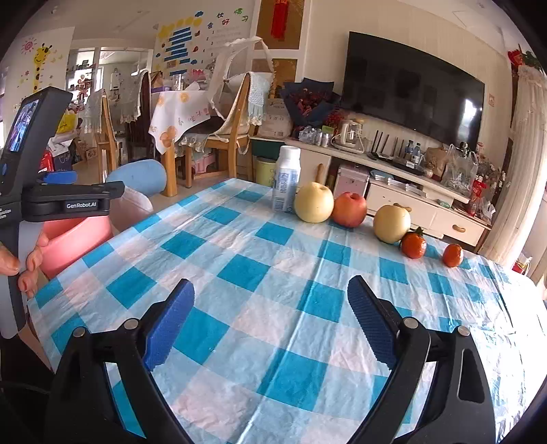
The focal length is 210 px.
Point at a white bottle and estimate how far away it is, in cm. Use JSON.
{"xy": [287, 165], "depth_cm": 39.5}
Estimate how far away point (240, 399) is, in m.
0.135
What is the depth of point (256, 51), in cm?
138.5
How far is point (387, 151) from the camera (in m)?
1.420
